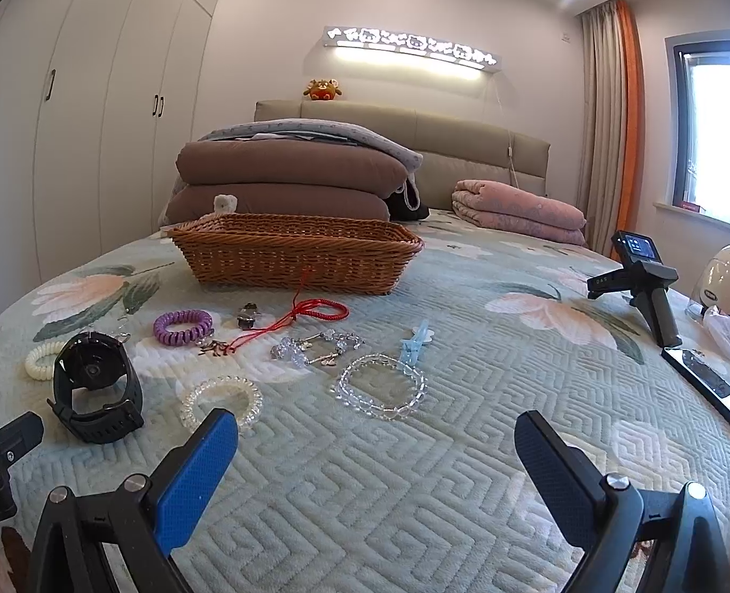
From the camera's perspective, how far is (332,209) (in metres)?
0.822

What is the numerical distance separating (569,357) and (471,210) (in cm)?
137.5

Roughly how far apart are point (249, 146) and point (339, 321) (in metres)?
0.693

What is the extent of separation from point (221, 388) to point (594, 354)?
0.338 metres

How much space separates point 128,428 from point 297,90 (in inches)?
87.19

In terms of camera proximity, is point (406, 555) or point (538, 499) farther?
point (538, 499)

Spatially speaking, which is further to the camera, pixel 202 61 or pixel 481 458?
pixel 202 61

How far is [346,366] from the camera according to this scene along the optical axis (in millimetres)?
229

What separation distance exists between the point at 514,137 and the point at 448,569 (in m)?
2.261

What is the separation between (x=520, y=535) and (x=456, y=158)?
2036mm

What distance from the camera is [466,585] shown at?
0.084 metres

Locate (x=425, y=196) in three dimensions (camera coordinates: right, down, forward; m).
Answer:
(0.357, -0.600, 1.871)

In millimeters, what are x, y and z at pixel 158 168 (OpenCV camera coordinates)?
(-1214, -767, 1544)

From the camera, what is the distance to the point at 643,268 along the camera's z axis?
356 mm

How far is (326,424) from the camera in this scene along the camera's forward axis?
0.170 meters

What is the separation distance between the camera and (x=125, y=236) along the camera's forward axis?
1341 millimetres

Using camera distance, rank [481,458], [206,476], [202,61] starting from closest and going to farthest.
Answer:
[206,476] → [481,458] → [202,61]

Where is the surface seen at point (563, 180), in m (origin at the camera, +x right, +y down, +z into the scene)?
(1.469, -0.893, 2.022)

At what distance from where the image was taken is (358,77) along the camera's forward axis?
1.794 m

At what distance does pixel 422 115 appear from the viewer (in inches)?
69.04

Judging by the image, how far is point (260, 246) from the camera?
0.322m

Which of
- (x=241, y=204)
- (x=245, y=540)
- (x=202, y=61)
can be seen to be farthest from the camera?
(x=202, y=61)

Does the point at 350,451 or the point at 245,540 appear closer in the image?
the point at 245,540
